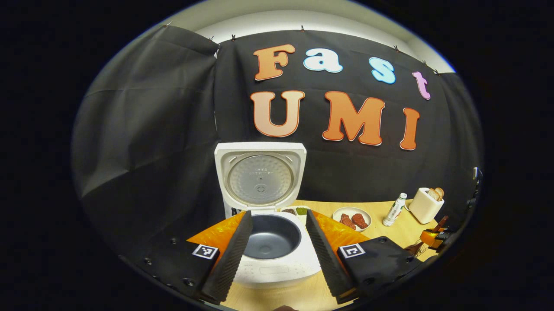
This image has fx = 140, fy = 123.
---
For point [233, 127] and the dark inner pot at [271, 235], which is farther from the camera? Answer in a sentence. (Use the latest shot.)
The farther one is point [233, 127].
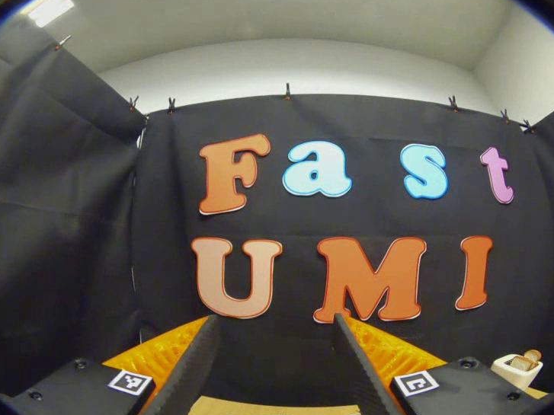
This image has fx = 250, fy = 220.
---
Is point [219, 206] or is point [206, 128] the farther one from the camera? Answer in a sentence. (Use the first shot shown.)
It would be point [219, 206].
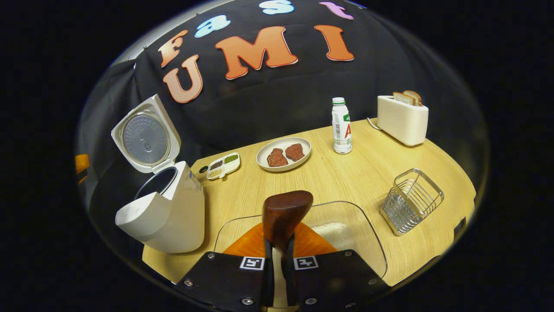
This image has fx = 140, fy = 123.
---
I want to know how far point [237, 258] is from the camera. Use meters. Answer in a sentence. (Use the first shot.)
It's about 0.081 m away.
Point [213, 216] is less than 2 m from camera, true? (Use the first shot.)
Yes.
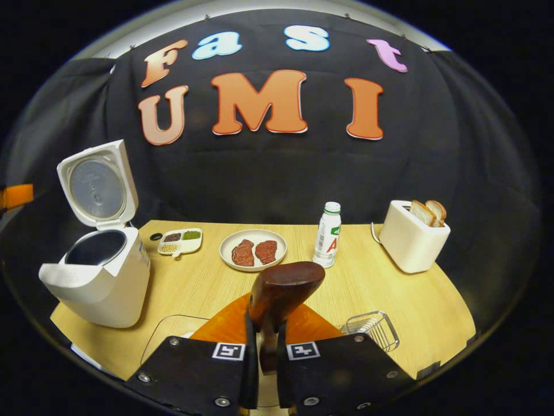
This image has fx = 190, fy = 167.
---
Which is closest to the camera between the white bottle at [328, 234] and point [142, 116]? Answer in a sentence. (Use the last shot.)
The nearer one is the white bottle at [328, 234].
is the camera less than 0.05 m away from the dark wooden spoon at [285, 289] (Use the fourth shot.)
No.
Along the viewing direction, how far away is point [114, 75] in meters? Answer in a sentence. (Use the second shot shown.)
It's about 1.351 m away.
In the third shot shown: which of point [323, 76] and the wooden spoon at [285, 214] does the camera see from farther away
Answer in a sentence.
The more distant is point [323, 76].
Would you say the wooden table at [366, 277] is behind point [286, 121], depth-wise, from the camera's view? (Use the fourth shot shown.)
No.
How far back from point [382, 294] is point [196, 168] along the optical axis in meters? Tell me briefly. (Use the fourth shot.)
About 0.419 m further away.
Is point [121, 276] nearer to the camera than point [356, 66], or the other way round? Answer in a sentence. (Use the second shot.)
Point [121, 276] is nearer the lens.
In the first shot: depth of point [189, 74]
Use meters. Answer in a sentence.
It's roughly 0.549 m from the lens.
